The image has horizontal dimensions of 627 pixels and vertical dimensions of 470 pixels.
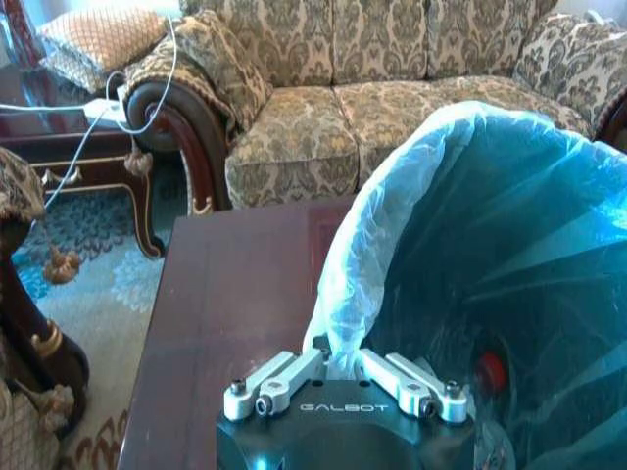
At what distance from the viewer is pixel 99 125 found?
1228 mm

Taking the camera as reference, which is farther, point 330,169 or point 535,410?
point 330,169

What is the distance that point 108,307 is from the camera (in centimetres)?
133.2

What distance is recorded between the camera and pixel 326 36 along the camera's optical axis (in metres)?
1.619

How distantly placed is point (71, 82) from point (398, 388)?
1848mm

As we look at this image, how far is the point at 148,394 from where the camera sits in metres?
0.530

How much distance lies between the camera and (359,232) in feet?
0.676

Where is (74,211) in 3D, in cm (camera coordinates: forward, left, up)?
(173.5, 133.5, 10.6)

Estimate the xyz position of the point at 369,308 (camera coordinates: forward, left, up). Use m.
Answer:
(0.193, -0.031, -0.033)

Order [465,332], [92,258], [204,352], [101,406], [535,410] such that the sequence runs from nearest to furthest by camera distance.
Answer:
[535,410], [465,332], [204,352], [101,406], [92,258]

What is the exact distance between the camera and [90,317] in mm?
1303

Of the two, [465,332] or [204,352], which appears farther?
[204,352]

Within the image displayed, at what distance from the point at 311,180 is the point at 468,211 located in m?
1.010

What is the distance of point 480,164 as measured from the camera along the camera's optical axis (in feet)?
0.853

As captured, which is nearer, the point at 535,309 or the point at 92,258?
the point at 535,309

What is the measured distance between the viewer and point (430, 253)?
0.298m

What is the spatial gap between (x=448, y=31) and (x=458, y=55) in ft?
0.373

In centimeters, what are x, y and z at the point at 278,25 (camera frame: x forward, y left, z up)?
(156.1, 19.4, 77.6)

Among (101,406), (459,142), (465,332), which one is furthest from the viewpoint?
(101,406)

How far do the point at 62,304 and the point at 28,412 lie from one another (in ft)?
2.284

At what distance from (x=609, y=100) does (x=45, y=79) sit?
8.297ft

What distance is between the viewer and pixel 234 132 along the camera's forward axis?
1.280 meters

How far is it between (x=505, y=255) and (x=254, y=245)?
0.586m
